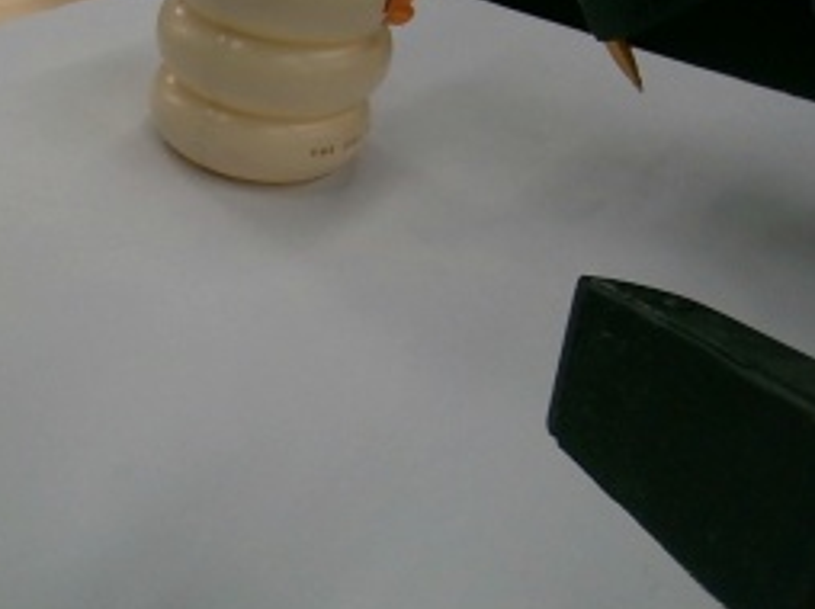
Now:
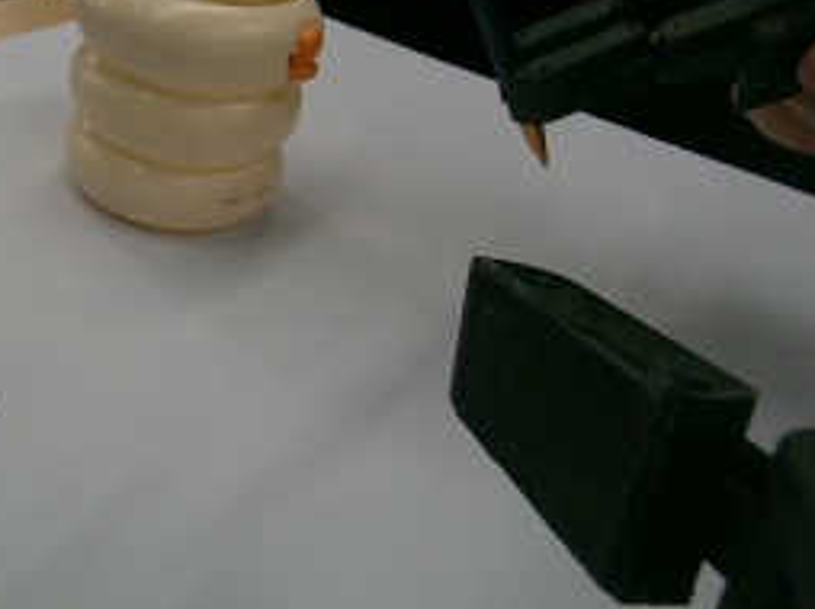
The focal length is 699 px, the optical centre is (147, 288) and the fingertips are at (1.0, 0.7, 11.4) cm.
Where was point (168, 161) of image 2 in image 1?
[257, 111]
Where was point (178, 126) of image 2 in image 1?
[268, 74]
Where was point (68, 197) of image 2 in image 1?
[153, 150]
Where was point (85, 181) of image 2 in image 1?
[171, 133]
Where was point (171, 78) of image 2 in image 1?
[263, 24]
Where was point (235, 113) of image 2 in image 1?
[327, 60]
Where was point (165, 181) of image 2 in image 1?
[253, 131]
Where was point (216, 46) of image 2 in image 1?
out of view
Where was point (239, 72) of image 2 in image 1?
[332, 15]
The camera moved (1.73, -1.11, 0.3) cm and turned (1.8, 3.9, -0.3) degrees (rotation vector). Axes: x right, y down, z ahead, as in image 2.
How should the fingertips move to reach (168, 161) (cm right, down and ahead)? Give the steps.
In image 1: (257, 111)
Lens distortion: small
With the camera's turn undone = (257, 111) rotated by (-1.8, -3.9, 0.3) degrees = (209, 136)
Disparity in x = 209 − 168 = 41 px
Pixels from centre = 209 − 147 = 62 px
Depth = (focal length × move right − pixels from centre × move ahead) / disparity = (699 × 1.73 − 62 × 0.3) / 41 = (1209.27 − 18.6) / 41 = 1190.67 / 41 = 29.0 cm
Right of the camera = (x − centre x) × depth / focal length = (168 − 147) × 29.0 / 699 = 0.9 cm
Down from the camera = (y − centre y) × depth / focal length = (161 − 288) × 29.0 / 699 = -5.3 cm
Offset = (right, down, depth) − fingertips = (0.9, -5.3, 29.0) − (1.0, 0.7, 11.4) = (-0.1, -6.0, 17.6) cm
Between the fingers? no
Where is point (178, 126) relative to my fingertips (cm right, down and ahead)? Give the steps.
In image 1: (268, 74)
Lens distortion: small
With the camera's turn undone = (268, 74) rotated by (-1.8, -3.9, 0.3) degrees = (220, 100)
Disparity in x = 220 − 178 = 42 px
Pixels from centre = 220 − 147 = 73 px
Depth = (focal length × move right − pixels from centre × move ahead) / disparity = (699 × 1.73 − 73 × 0.3) / 42 = (1209.27 − 21.9) / 42 = 1187.37 / 42 = 28.3 cm
Right of the camera = (x − centre x) × depth / focal length = (178 − 147) × 28.3 / 699 = 1.3 cm
Down from the camera = (y − centre y) × depth / focal length = (126 − 288) × 28.3 / 699 = -6.6 cm
Offset = (right, down, depth) − fingertips = (1.3, -6.6, 28.3) − (1.0, 0.7, 11.4) = (0.3, -7.3, 16.9) cm
Between the fingers? no
